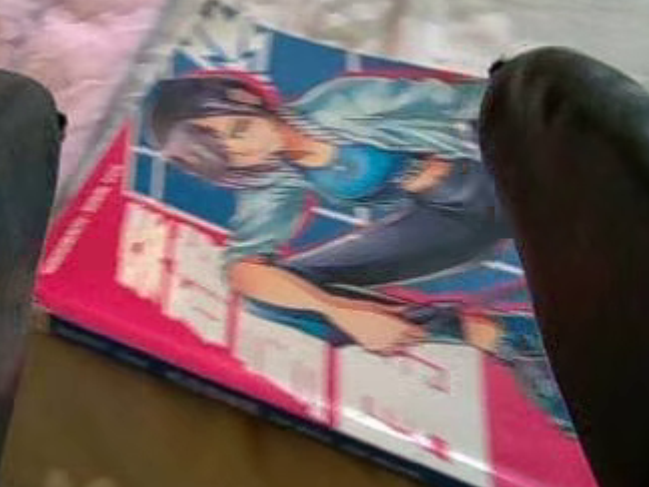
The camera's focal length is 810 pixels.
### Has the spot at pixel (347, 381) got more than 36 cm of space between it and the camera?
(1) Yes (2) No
2

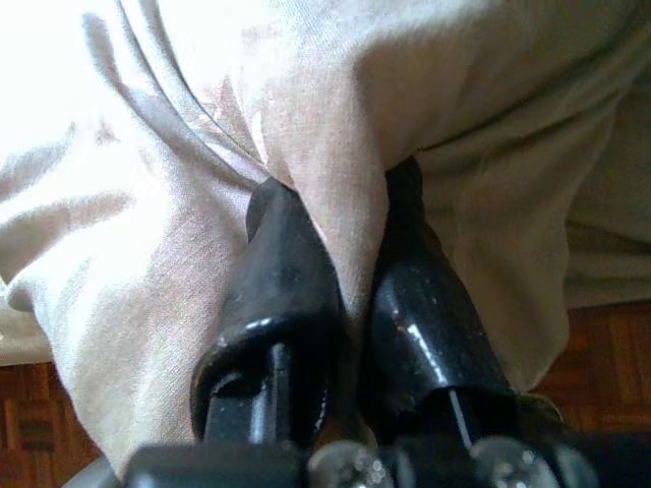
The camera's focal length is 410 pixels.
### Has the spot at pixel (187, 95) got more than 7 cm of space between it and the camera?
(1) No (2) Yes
2

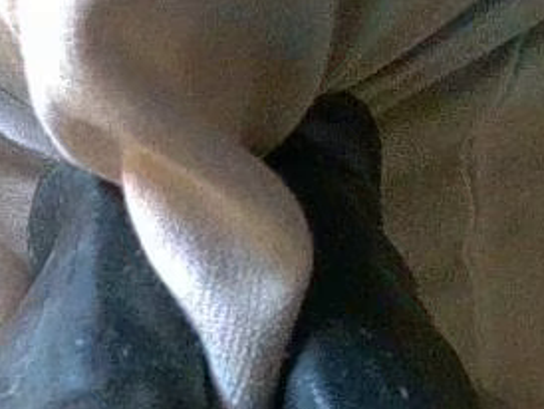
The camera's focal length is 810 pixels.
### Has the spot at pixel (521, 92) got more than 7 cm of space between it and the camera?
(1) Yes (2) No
1

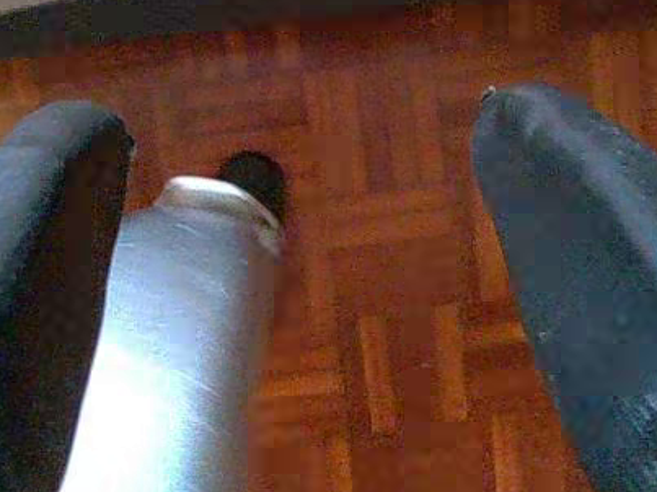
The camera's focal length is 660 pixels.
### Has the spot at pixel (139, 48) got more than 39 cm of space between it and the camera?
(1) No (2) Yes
2

